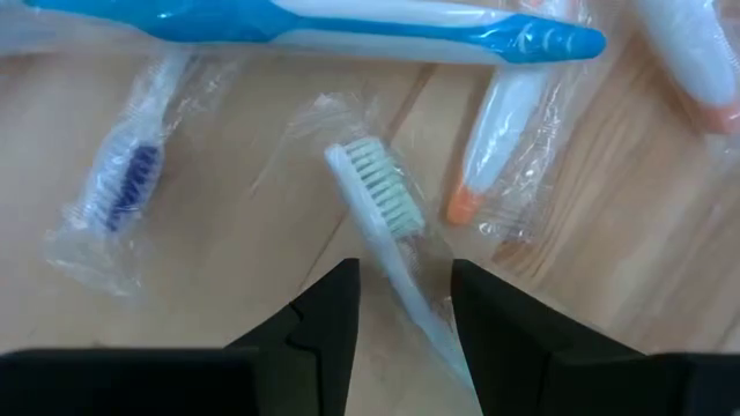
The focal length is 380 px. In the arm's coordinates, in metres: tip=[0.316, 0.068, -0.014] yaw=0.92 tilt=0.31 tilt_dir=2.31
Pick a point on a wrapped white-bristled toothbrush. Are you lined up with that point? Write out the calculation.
Wrapped white-bristled toothbrush: pixel (378, 200)
Going straight down, the gripper lands at: (406, 272)
Gap right in the image: about -0.009 m
Gap up in the image: about 0.021 m
Image right, in the arm's axes = (cos(yaw), sin(yaw)) = (cos(0.92), sin(0.92)) = (0.606, 0.796)
Image up, in the arm's axes = (-sin(yaw), cos(yaw)) = (-0.796, 0.606)
Move = gap right * image right + gap up * image up = -0.009 * (0.606, 0.796) + 0.021 * (-0.796, 0.606) = (-0.022, 0.006) m
Goal = tip + move = (0.316, 0.068) + (-0.022, 0.006) = (0.294, 0.074) m
Length of the move = sqrt((-0.022)^2 + 0.006^2) = 0.023 m
Lined up (within 0.02 m)? 0.023 >= 0.02, so no
